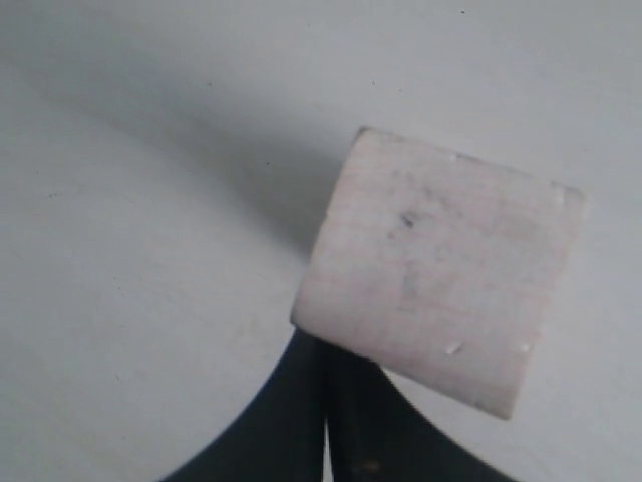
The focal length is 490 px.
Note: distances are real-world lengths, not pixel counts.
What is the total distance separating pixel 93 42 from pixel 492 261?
16.08 inches

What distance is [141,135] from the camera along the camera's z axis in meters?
0.38

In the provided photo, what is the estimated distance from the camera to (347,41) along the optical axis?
13.25 inches

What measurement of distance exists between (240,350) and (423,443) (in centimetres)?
27.7

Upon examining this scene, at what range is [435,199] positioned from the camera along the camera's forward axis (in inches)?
3.20

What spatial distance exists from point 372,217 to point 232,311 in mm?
271

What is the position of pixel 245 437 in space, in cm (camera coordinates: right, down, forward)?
(-1.1, 3.1, 7.2)

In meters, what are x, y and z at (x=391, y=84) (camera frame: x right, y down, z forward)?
(0.048, -0.089, 0.324)

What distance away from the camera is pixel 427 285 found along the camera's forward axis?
7.9 cm

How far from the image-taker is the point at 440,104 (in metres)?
0.31

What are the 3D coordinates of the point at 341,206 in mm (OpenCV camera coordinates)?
(4, -3, 85)

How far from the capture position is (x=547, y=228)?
0.251ft

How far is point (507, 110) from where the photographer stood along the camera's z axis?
0.991 ft

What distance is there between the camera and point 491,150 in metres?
0.30

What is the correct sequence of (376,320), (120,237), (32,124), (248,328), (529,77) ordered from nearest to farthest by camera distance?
1. (376,320)
2. (529,77)
3. (248,328)
4. (120,237)
5. (32,124)

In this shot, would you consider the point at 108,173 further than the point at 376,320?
Yes

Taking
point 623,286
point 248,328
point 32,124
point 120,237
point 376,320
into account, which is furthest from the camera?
point 32,124

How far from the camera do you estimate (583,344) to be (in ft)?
0.91

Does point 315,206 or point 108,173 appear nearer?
point 315,206

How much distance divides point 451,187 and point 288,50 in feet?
0.96

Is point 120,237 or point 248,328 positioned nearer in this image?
point 248,328

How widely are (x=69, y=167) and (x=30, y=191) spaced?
0.131 feet

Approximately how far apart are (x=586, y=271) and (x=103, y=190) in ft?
1.09
